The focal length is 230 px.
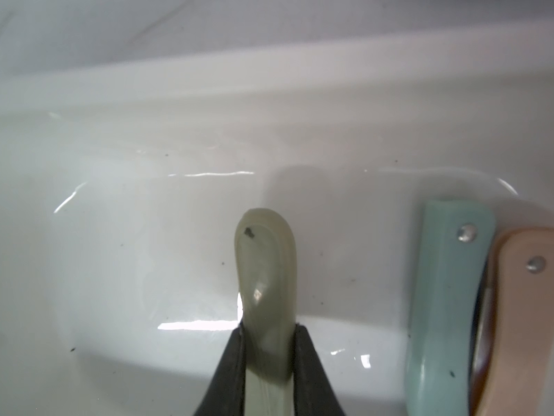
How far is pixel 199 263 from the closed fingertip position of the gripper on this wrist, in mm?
46

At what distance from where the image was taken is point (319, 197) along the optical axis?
9.8cm

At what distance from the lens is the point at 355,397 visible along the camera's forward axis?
111 millimetres

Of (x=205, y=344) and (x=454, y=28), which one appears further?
(x=205, y=344)

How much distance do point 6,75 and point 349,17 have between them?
0.526 feet

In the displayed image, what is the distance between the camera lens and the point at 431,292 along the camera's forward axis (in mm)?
88

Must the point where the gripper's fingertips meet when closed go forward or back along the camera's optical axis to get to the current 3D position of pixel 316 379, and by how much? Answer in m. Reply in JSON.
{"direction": "back", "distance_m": 0.028}

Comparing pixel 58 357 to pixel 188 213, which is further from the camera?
pixel 58 357

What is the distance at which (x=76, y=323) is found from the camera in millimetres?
124

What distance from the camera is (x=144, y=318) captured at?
0.12m

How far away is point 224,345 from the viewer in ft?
0.38

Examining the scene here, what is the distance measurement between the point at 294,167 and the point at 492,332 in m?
0.09

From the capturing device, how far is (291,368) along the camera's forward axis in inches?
3.44

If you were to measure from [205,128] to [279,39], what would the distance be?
0.04 metres

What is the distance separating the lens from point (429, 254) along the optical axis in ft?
0.29

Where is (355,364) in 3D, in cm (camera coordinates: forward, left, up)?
(10.8, -3.6, -6.7)

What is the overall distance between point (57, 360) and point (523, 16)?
0.26 metres

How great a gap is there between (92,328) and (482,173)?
194 mm

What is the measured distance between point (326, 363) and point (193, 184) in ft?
0.33

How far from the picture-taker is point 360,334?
10.6 centimetres

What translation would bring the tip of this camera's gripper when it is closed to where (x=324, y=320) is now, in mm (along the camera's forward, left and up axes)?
(12, -24, 3)

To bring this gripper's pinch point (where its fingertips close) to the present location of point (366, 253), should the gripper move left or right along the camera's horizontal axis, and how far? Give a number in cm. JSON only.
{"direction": "right", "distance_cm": 4.0}

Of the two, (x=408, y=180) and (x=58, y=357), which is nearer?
(x=408, y=180)

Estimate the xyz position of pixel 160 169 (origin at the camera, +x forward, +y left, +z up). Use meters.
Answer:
(0.105, 0.053, 0.016)

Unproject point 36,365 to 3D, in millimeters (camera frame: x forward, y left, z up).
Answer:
(132, 141, -86)
